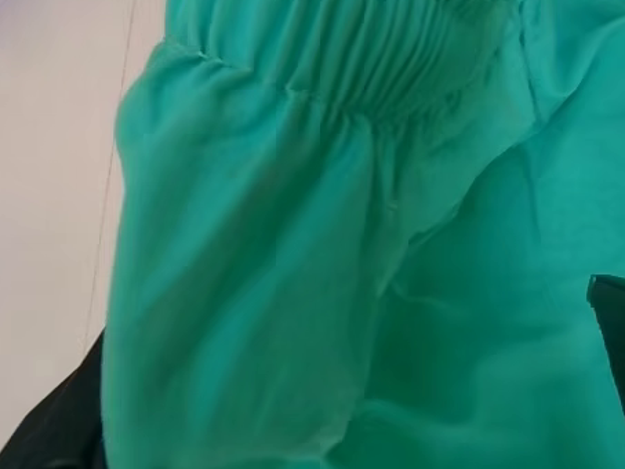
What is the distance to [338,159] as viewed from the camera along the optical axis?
8.3 cm

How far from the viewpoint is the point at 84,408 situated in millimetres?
68

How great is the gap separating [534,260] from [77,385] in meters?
0.12

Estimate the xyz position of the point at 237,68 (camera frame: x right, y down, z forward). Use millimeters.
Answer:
(-10, -22, 75)

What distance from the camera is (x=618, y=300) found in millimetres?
87

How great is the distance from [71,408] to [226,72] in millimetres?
47

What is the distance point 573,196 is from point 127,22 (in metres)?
0.33

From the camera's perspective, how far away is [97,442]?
0.211 feet

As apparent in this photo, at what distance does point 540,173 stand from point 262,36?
109mm

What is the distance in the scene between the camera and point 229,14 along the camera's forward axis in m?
0.07

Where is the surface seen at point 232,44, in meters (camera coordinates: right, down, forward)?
(-0.011, -0.026, 0.075)

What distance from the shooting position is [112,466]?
0.07m

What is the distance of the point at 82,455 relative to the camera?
62mm

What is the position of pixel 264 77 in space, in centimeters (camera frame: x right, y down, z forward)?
(-0.6, -2.1, 7.5)

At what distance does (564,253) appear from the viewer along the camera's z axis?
14.6 centimetres

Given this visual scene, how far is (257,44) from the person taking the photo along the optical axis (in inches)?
2.92
